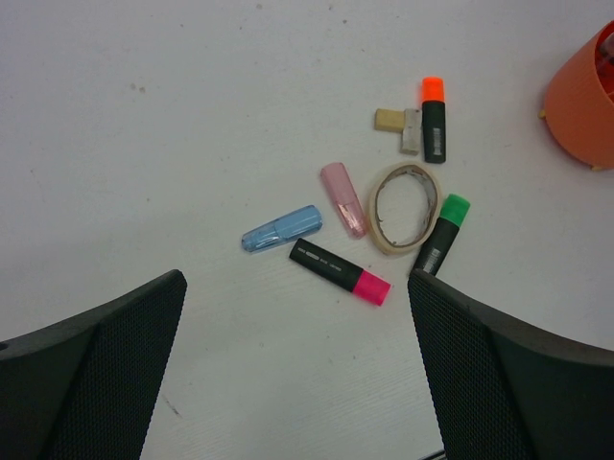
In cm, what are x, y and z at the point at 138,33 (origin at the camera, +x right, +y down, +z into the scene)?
(-20.6, -23.6, 43.6)

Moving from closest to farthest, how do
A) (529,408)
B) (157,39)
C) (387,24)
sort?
(529,408) → (157,39) → (387,24)

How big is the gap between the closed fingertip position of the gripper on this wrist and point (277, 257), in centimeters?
23.8

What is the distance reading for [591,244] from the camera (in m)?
0.42

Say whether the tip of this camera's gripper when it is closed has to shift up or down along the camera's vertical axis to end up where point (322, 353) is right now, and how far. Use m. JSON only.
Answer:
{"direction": "down", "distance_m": 0.093}

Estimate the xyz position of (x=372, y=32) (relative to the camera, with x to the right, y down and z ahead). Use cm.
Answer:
(7.5, -25.4, 46.8)

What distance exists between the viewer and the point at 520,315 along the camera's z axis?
0.40 metres

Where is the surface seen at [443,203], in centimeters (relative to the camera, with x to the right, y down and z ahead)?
(14.6, -3.3, 41.8)

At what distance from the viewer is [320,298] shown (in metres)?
0.38

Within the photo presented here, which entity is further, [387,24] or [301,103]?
[387,24]

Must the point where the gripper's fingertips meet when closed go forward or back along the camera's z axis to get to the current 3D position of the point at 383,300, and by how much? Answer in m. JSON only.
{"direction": "forward", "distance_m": 0.224}

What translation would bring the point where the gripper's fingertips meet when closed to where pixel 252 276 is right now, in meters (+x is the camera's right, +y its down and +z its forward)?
(-0.053, 0.019, 0.229)

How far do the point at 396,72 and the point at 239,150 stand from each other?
218 millimetres

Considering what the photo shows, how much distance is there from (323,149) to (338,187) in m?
0.05

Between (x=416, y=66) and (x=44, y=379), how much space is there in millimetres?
489

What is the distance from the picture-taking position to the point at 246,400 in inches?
13.73

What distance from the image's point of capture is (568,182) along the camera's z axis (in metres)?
0.44

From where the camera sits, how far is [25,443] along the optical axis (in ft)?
0.23

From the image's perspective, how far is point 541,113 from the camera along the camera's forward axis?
44.7 cm

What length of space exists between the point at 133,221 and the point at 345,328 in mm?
241

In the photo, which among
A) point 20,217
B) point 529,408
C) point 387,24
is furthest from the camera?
point 387,24

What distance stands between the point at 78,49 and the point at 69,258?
0.802 feet

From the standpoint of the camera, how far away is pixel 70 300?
355mm

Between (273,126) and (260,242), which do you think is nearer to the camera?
(260,242)

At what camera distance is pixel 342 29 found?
0.47 metres

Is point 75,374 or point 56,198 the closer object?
point 75,374

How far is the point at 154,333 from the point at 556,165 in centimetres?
48.6
